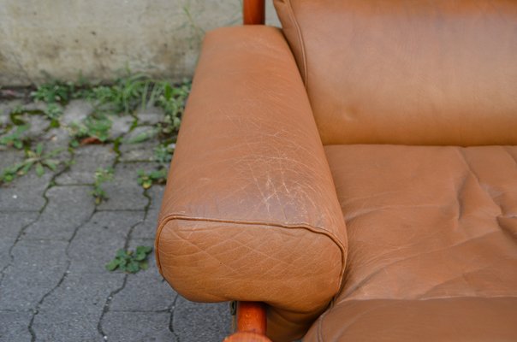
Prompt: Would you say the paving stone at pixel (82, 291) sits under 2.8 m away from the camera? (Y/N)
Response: Y

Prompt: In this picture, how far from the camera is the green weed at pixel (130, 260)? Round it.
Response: 1.9 m

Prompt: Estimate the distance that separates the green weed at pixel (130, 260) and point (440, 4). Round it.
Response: 0.8 m

